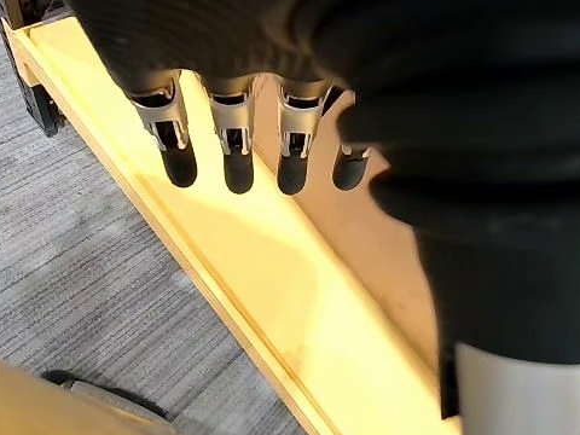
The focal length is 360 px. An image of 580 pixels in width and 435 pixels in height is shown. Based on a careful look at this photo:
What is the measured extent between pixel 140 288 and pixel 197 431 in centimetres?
22.9

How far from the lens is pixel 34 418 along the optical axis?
11.7 centimetres

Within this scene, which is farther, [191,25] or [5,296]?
[5,296]

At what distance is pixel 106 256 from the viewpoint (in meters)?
0.54

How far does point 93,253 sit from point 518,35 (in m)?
0.60

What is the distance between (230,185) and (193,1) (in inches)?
4.84

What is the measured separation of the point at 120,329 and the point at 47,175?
26.6 centimetres

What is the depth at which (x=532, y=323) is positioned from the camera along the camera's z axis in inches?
2.13

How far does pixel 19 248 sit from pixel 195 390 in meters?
0.33

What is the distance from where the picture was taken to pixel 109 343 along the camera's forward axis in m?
0.50

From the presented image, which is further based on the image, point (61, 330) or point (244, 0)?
point (61, 330)

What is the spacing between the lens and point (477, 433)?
6.6cm

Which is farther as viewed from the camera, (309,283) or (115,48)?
(309,283)

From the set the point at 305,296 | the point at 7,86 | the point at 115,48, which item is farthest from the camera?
the point at 7,86

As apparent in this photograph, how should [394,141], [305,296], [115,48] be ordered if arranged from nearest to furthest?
[394,141] → [115,48] → [305,296]

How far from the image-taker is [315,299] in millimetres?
453

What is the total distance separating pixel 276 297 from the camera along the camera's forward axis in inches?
17.04

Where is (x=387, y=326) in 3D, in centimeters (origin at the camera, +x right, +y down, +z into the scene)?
(13.0, 14.7, 48.1)

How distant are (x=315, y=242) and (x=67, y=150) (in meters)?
0.43

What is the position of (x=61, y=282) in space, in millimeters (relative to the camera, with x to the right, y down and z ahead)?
(-333, 94, 510)

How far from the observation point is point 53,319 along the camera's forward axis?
1.605 ft

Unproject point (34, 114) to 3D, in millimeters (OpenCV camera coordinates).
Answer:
(-397, -160, 562)

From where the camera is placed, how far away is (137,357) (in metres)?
0.51
